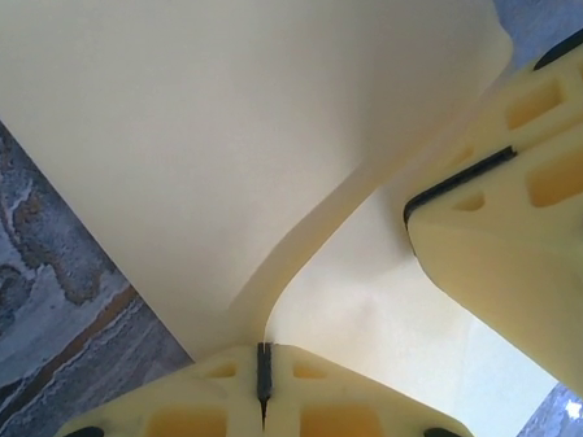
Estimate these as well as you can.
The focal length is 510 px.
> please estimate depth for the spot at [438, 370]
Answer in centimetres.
Approximately 12 centimetres.
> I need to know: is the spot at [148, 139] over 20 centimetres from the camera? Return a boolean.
False
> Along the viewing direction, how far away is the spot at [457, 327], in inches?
Approximately 5 inches.
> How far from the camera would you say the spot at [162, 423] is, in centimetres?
Approximately 7 centimetres.
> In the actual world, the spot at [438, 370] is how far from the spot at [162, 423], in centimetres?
Approximately 7 centimetres.
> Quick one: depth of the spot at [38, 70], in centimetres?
Approximately 7 centimetres.
